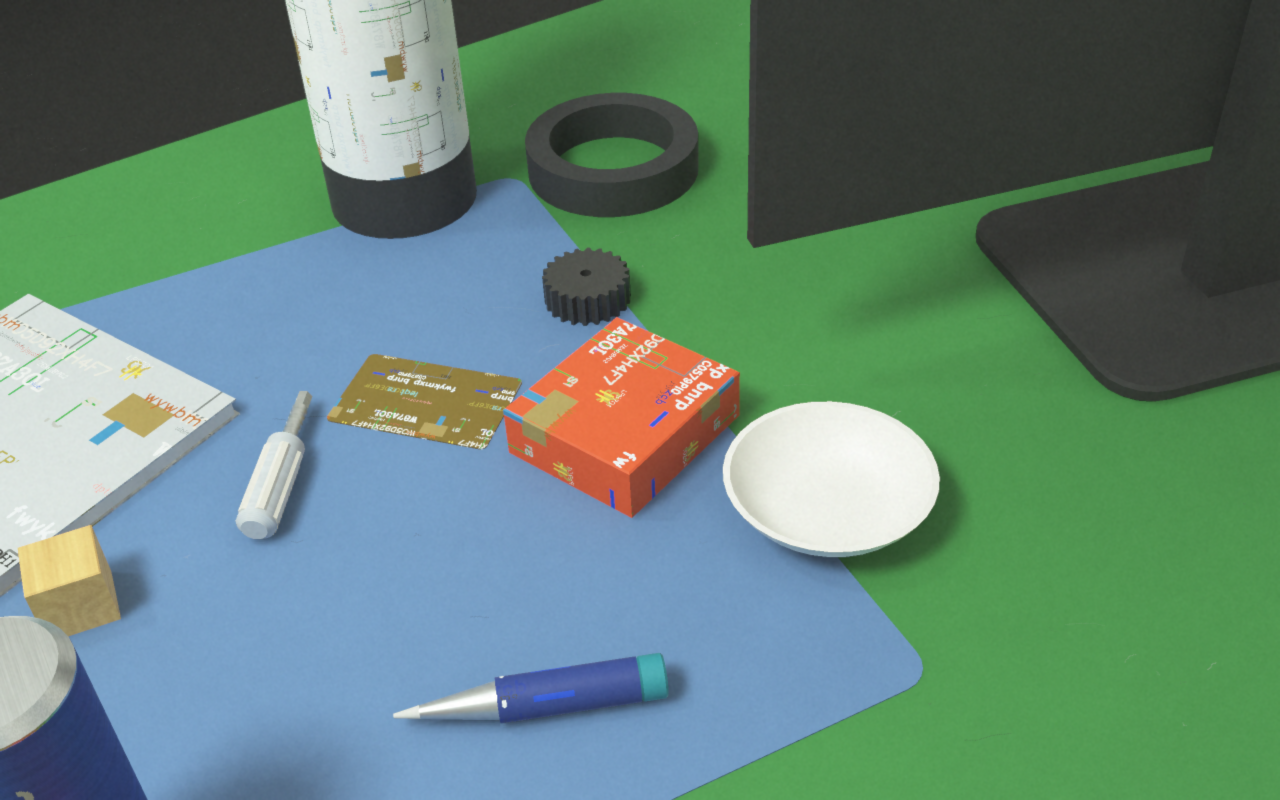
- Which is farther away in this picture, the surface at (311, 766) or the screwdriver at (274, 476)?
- the screwdriver at (274, 476)
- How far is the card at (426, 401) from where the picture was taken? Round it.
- 71 cm
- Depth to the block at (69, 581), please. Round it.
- 58 cm
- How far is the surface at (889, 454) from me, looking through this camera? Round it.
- 65 cm
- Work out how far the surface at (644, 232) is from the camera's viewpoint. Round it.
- 81 cm
